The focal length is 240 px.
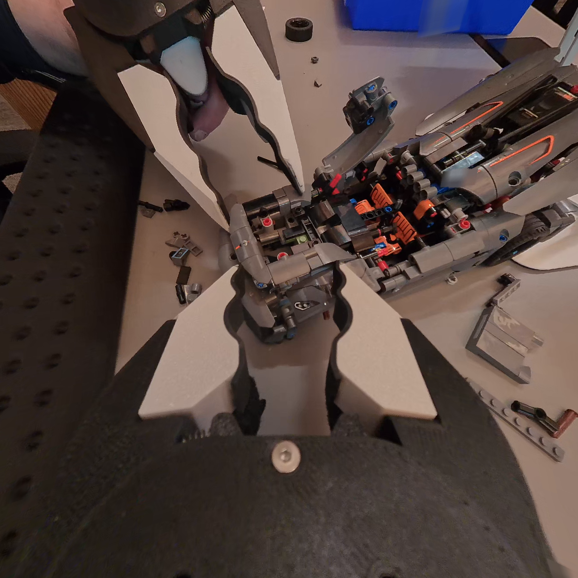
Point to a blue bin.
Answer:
(438, 14)

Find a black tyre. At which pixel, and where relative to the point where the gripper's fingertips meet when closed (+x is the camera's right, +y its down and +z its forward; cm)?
(298, 29), offset (1.4, -37.8, 21.5)

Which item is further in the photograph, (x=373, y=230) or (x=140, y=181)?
(x=140, y=181)

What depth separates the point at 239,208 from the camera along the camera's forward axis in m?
0.169

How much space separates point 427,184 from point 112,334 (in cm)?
24.5

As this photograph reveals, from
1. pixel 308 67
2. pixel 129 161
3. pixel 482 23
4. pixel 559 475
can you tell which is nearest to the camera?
pixel 559 475

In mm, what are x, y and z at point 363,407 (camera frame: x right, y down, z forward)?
(20, 32, 66)

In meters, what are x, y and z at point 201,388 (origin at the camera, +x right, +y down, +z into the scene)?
(-0.024, 0.027, 0.066)

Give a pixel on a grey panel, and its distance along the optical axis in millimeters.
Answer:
(500, 340), 175 millimeters

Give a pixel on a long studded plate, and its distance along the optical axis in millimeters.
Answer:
[519, 425], 156 millimeters

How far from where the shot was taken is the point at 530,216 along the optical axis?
182 millimetres

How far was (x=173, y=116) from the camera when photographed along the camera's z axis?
0.145 metres

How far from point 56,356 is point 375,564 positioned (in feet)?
0.652

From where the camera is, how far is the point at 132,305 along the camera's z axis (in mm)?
191

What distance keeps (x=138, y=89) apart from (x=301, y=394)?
0.691 ft

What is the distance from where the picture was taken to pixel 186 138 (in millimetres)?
154

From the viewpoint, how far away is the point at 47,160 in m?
0.227

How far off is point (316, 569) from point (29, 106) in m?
0.851

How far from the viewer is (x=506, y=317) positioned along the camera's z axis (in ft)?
0.600

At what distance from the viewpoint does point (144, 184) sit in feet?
0.806

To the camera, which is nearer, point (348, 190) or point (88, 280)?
point (88, 280)
